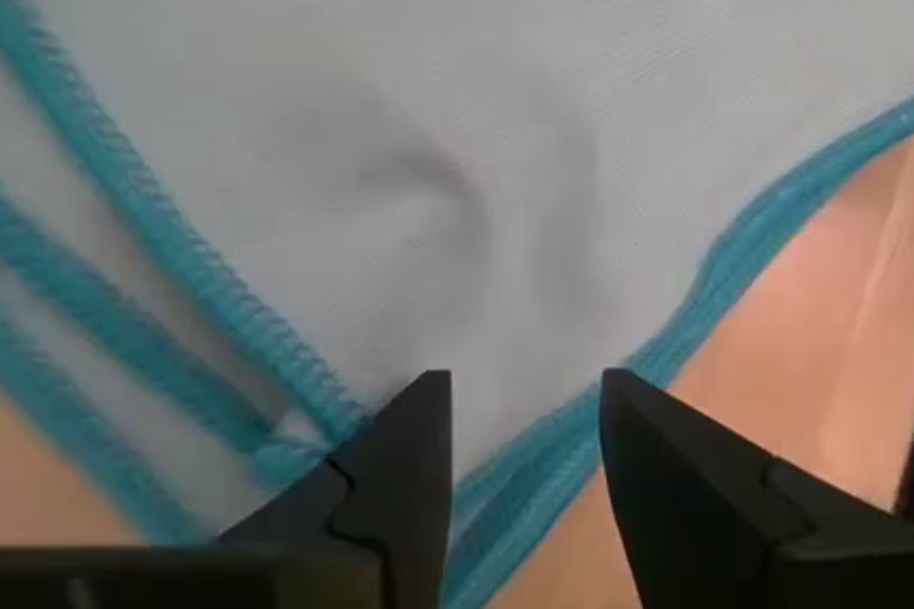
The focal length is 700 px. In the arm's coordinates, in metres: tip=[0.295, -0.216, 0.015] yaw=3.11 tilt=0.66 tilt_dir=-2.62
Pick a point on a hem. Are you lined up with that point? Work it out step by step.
Hem: pixel (523, 461)
Where the gripper would land if lowered straight down: (475, 392)
Offset right in the picture ≈ 0.010 m
Offset up in the picture ≈ -0.014 m
Picture right, in the arm's axes = (cos(yaw), sin(yaw)) = (cos(3.11), sin(3.11)) = (-1.000, 0.032)
Picture up, in the arm's axes = (-sin(yaw), cos(yaw)) = (-0.032, -1.000)
Move = offset right × picture right + offset up × picture up = 0.010 × (-1.000, 0.032) + (-0.014) × (-0.032, -1.000) = (-0.010, 0.014) m
Goal = tip + move = (0.295, -0.216) + (-0.010, 0.014) = (0.285, -0.202) m
Length of the move = √((-0.010)² + 0.014²) = 0.017 m
Lined up (within 0.02 m)? 0.017 < 0.02, so yes
